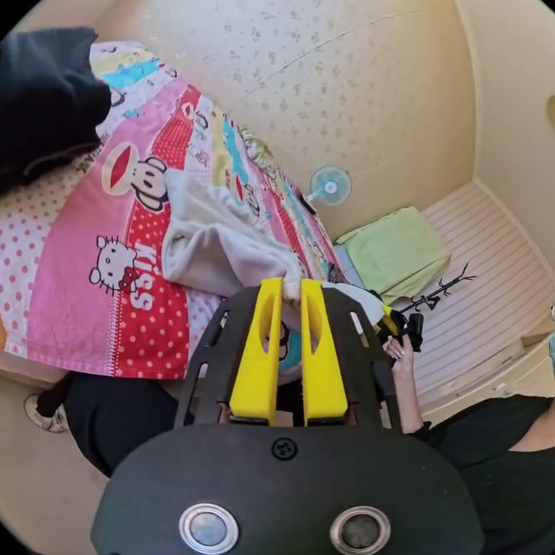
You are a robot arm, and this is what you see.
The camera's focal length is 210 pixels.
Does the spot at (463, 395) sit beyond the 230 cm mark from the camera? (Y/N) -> N
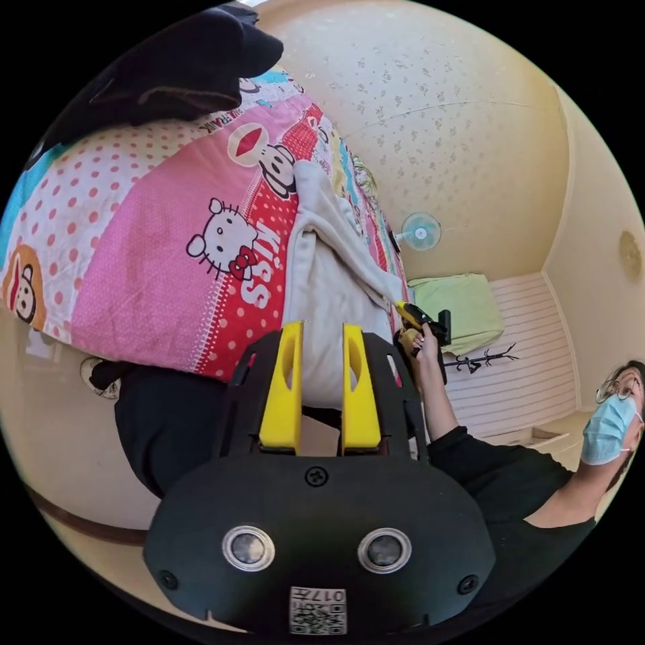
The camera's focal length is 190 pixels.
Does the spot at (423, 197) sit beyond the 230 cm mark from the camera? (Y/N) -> N
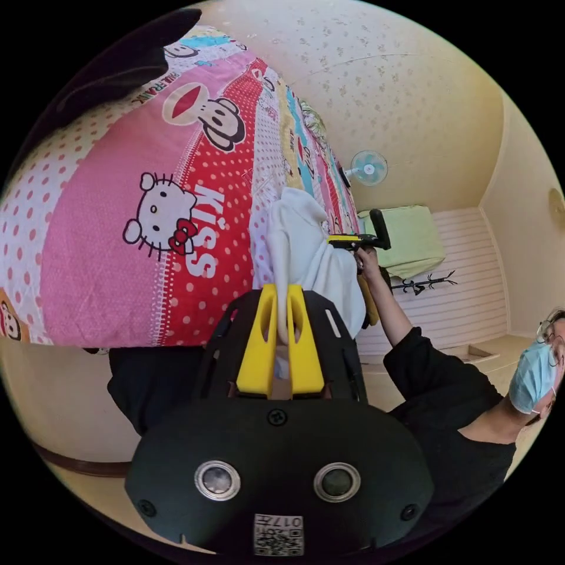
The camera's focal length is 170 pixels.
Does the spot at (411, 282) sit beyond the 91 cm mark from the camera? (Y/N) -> Y
